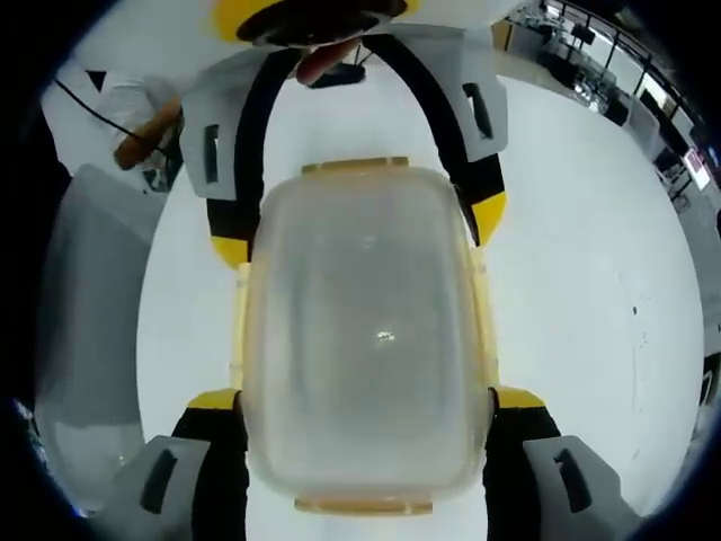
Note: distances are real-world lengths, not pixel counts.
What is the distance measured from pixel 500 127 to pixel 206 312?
24.4cm

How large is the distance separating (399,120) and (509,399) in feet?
0.974

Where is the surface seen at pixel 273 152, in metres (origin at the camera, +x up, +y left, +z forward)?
(0.148, 0.107, 0.242)

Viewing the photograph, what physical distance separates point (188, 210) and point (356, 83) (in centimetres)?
31.2

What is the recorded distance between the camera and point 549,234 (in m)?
0.180

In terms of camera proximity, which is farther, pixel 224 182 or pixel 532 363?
pixel 532 363

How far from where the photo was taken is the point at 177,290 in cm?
19.3

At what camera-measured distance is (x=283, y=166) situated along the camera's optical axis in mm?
231

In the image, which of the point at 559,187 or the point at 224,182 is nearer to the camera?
the point at 224,182

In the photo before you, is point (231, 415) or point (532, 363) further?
point (532, 363)

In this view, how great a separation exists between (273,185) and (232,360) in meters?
0.173

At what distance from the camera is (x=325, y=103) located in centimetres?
27.4

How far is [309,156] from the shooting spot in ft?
0.761

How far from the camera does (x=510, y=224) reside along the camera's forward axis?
0.612 feet

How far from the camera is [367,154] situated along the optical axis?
0.225 m

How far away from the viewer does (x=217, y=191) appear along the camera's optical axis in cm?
8.0

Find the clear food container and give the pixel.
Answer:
(363,338)

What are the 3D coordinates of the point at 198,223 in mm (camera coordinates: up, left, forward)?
(61, 185, 218)
